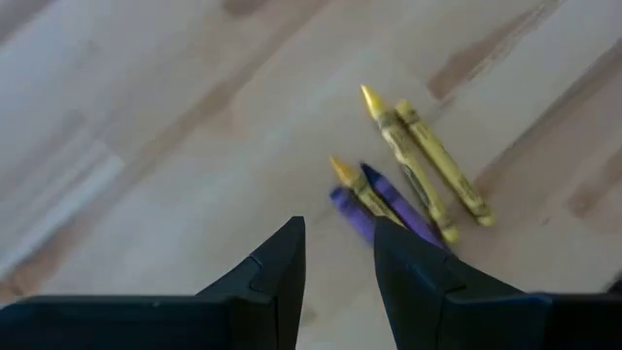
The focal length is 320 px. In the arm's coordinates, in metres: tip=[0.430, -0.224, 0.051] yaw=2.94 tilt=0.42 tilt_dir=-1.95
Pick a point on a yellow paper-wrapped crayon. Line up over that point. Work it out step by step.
Yellow paper-wrapped crayon: pixel (353, 179)
Spot straight below the gripper: (324, 220)
Error right in the picture ~ 0.015 m
Error up in the picture ~ 0.021 m
Picture right, in the arm's axes = (cos(yaw), sin(yaw)) = (cos(2.94), sin(2.94)) = (-0.980, 0.200)
Picture up, in the arm's axes = (-sin(yaw), cos(yaw)) = (-0.200, -0.980)
Move = error right * picture right + error up * picture up = 0.015 * (-0.980, 0.200) + 0.021 * (-0.200, -0.980) = (-0.019, -0.018) m
Goal = tip + move = (0.430, -0.224) + (-0.019, -0.018) = (0.411, -0.242) m
Distance to move = sqrt((-0.019)**2 + (-0.018)**2) = 0.026 m
Already lined up (within 0.02 m)? 0.026 >= 0.02, so no
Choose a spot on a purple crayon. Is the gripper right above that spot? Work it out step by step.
Purple crayon: pixel (411, 218)
Spot straight below the gripper: (324, 220)
Error right in the picture ~ 0.045 m
Error up in the picture ~ 0.001 m
Picture right, in the arm's axes = (cos(yaw), sin(yaw)) = (cos(2.94), sin(2.94)) = (-0.980, 0.200)
Picture up, in the arm's axes = (-sin(yaw), cos(yaw)) = (-0.200, -0.980)
Move = error right * picture right + error up * picture up = 0.045 * (-0.980, 0.200) + 0.001 * (-0.200, -0.980) = (-0.044, 0.008) m
Goal = tip + move = (0.430, -0.224) + (-0.044, 0.008) = (0.386, -0.216) m
Distance to move = sqrt((-0.044)**2 + 0.008**2) = 0.045 m
Lined up (within 0.02 m)? 0.045 >= 0.02, so no
